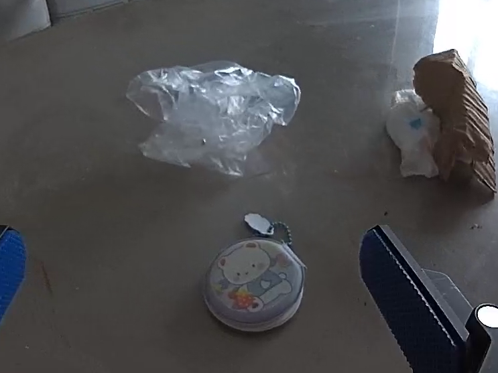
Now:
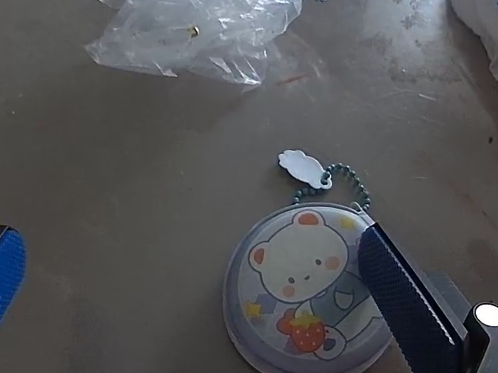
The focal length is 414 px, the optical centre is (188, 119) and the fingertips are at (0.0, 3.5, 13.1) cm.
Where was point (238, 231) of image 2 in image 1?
[215, 253]
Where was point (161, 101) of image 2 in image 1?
[180, 183]
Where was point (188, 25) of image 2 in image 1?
[200, 137]
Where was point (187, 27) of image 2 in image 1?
[199, 138]
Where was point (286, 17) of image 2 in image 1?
[261, 135]
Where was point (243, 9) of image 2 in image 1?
[233, 130]
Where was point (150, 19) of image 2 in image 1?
[178, 132]
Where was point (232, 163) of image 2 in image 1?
[217, 219]
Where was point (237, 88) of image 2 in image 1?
[226, 177]
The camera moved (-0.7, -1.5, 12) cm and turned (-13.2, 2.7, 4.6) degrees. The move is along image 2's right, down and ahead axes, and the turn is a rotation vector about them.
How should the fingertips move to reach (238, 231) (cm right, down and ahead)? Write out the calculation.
Same point in image 1: (215, 253)
Lens distortion: too large to triangulate
Depth by eye ≈ 13.7 cm
Right of the camera = (x - centre x) * depth / focal length = (238 - 188) * 13.7 / 414 = 1.7 cm
Down from the camera = (y - centre y) * depth / focal length = (231 - 119) * 13.7 / 414 = 3.7 cm
From the fingertips = (right, down, depth) - fingertips = (1.7, 3.7, 13.7) - (0.0, 3.5, 13.1) = (1.7, 0.2, 0.6) cm
Between the fingers? maybe
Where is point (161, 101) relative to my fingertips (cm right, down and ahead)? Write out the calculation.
Same point in image 1: (180, 183)
Lens distortion: too large to triangulate
Depth by eye ≈ 18.3 cm
Right of the camera = (x - centre x) * depth / focal length = (161 - 188) * 18.3 / 414 = -1.2 cm
Down from the camera = (y - centre y) * depth / focal length = (101 - 119) * 18.3 / 414 = -0.8 cm
From the fingertips = (right, down, depth) - fingertips = (-1.2, -0.8, 18.3) - (0.0, 3.5, 13.1) = (-1.2, -4.3, 5.2) cm
Between the fingers? no
